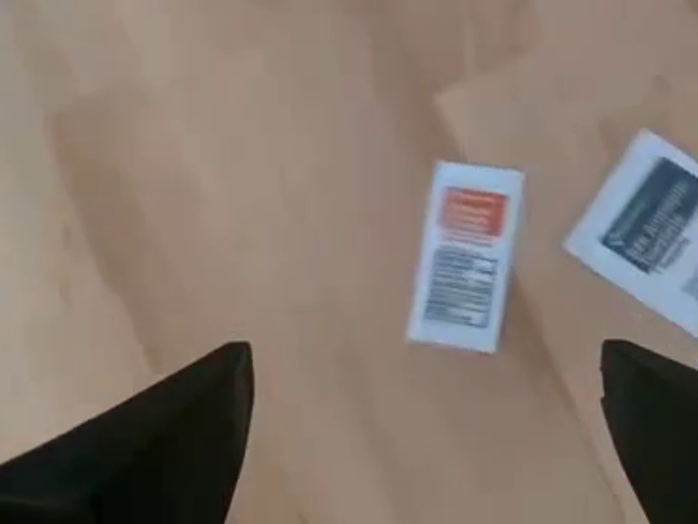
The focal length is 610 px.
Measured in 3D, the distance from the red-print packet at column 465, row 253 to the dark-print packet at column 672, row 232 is 0.07 m.
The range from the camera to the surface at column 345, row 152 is 0.22 m.
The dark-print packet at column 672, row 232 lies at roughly 0.20 m from the camera.
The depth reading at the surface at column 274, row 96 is 0.23 m.
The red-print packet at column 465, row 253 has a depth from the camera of 0.21 m.
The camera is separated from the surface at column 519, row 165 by 0.21 m.
